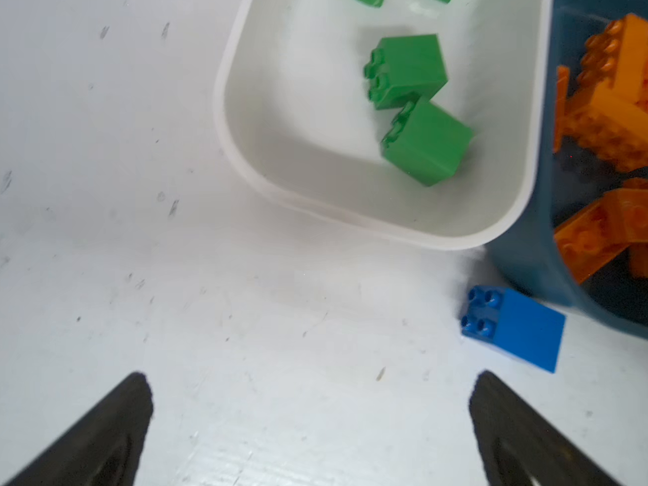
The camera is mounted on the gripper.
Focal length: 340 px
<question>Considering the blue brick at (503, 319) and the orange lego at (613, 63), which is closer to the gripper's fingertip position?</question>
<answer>The blue brick.</answer>
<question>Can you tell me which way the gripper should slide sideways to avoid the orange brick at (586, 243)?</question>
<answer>Left.</answer>
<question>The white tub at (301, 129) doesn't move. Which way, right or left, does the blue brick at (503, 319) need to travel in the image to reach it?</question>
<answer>Left.</answer>
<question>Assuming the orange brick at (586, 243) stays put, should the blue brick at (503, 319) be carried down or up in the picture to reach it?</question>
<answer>Up.</answer>
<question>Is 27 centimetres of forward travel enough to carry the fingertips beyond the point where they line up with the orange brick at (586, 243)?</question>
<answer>Yes.</answer>
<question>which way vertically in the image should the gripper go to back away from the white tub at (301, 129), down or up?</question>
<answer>Down.</answer>
